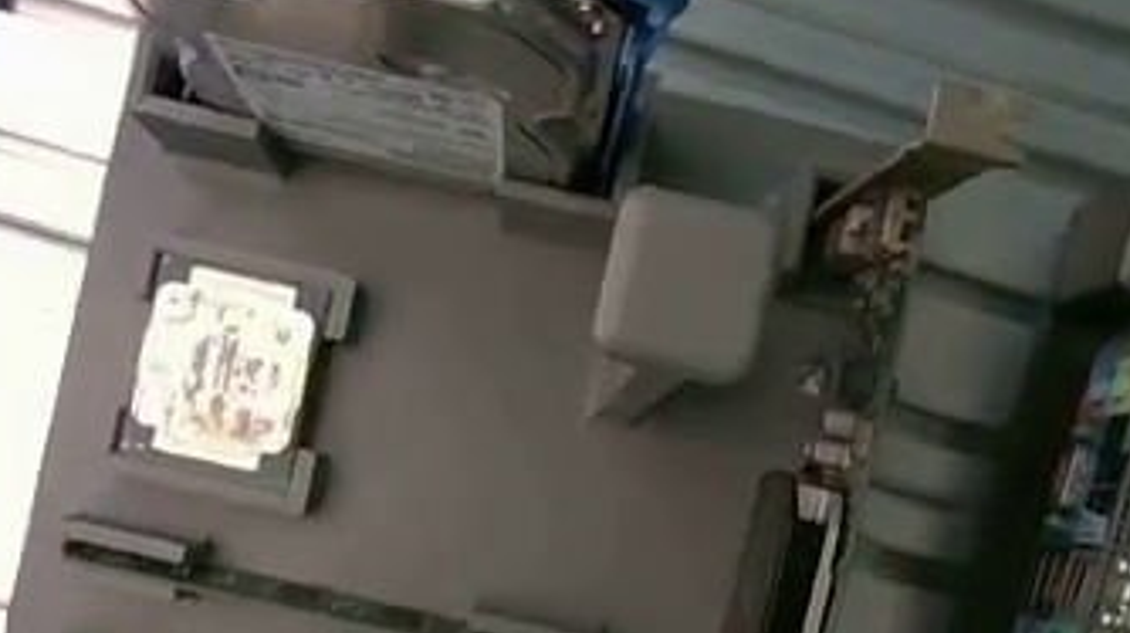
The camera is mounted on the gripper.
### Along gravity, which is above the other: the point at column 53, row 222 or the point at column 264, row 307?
The point at column 264, row 307 is higher.

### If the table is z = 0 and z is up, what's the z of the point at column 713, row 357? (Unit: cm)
It's 14.6cm up.

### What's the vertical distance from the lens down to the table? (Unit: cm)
It's 37.3cm up.

